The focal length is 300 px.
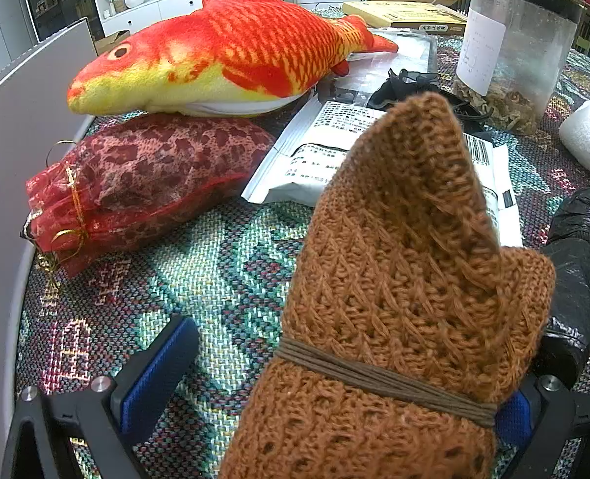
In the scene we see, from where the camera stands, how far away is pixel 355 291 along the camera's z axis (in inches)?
2.61

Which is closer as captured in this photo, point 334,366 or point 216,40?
point 334,366

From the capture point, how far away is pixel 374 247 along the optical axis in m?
0.07

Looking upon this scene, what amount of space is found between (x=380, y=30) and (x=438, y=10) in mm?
197

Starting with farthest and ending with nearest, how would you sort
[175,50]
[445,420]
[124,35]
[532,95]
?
[124,35]
[532,95]
[175,50]
[445,420]

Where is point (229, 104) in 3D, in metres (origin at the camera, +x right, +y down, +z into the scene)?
(-0.033, -0.066, 0.136)

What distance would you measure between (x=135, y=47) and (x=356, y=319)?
155 mm

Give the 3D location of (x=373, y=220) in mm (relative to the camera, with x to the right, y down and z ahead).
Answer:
(19, -4, 71)

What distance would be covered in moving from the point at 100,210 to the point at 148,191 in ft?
0.09

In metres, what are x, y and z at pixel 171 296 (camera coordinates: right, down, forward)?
(-0.060, 0.027, 0.136)

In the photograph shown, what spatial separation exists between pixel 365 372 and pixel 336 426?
0.045 ft

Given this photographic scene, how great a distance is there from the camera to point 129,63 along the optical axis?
4.35 inches

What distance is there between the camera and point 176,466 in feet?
0.30

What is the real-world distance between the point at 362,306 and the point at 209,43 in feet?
0.45

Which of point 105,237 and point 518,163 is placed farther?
point 518,163

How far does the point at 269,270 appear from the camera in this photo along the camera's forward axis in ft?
0.46

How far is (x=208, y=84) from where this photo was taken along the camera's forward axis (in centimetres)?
12.4

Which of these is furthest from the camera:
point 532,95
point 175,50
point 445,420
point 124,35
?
point 124,35

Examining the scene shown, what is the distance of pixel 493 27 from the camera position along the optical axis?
0.429 feet

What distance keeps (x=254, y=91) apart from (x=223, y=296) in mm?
100

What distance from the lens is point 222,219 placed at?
0.16m

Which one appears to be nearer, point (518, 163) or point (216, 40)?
point (216, 40)

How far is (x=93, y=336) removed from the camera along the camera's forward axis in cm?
12.7
